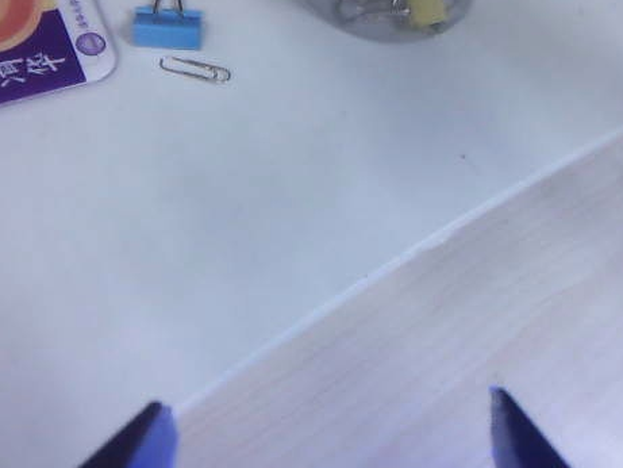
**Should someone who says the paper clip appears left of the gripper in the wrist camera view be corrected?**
No.

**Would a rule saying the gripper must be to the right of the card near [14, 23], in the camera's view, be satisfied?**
Yes.

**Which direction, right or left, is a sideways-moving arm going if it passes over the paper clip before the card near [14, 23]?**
Left.

